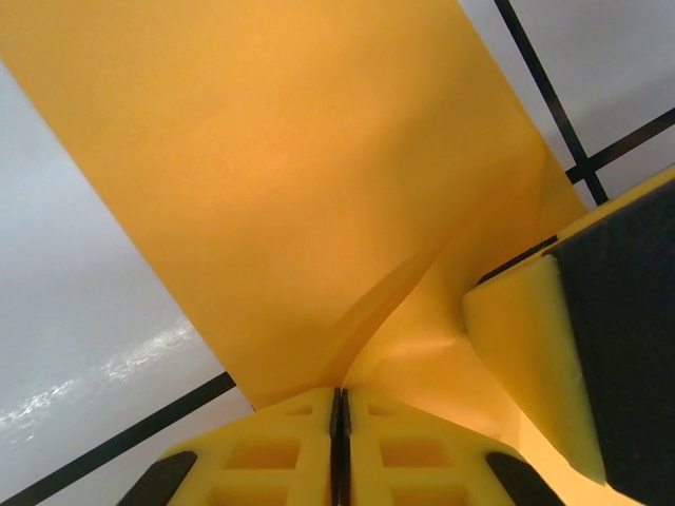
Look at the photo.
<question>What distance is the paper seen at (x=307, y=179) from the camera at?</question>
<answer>The range from the camera to the paper seen at (x=307, y=179) is 95 mm.</answer>
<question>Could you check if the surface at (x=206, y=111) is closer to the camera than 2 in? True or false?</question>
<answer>False</answer>
